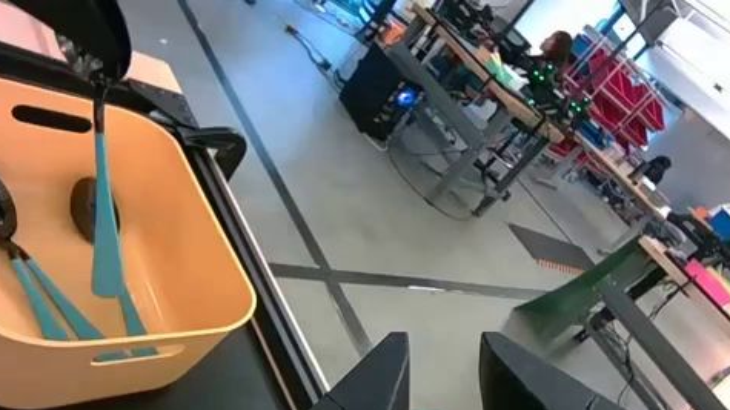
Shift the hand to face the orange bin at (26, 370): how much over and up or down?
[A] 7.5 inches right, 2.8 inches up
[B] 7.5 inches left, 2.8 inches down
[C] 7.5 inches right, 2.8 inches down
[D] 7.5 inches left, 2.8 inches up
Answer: B
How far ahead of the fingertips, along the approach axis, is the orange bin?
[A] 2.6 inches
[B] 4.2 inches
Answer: B
